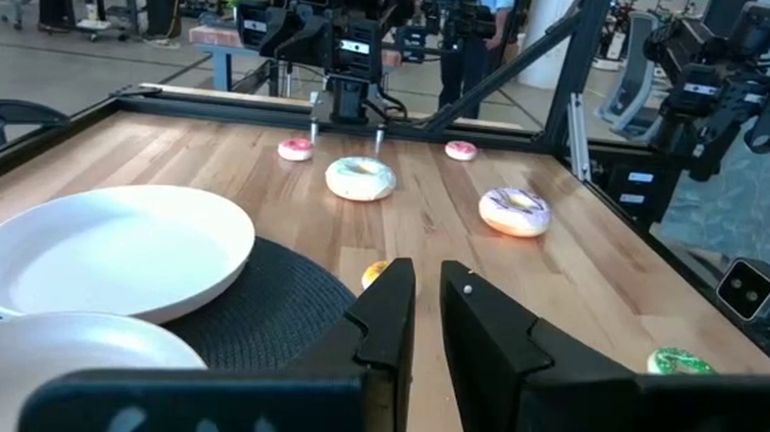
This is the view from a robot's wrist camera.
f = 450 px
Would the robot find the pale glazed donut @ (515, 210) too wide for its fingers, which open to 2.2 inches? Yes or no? yes
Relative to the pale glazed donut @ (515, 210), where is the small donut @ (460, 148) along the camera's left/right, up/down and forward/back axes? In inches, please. left: 1.2 inches, then up: 3.8 inches, then forward: 8.3 inches
